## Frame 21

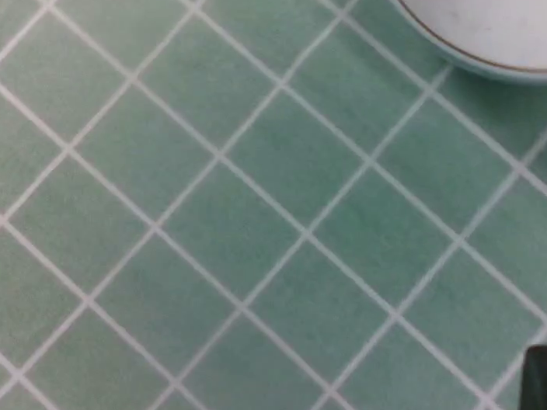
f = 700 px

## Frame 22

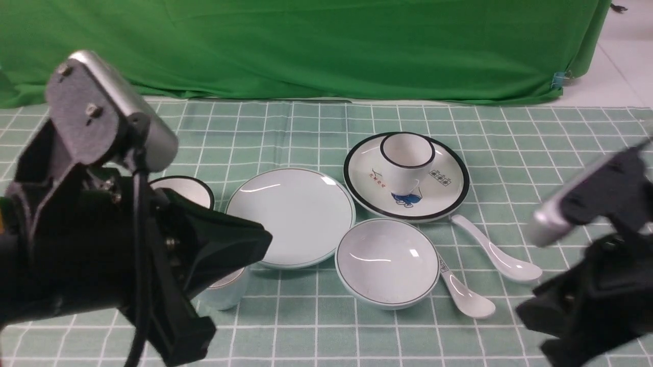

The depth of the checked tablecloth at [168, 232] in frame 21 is 29.9 centimeters.
